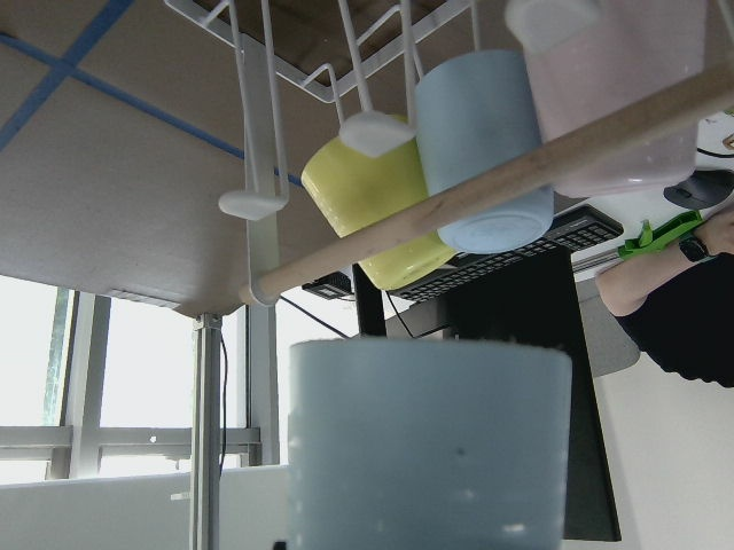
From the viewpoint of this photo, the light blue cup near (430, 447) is 0.089m away.
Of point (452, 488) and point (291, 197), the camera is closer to point (452, 488).
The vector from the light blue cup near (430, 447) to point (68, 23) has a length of 0.346m.
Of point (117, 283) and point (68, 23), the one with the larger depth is point (117, 283).
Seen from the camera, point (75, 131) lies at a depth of 0.408m.
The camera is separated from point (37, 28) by 0.317m.
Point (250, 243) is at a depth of 0.283m.
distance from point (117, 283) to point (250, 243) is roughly 0.496m
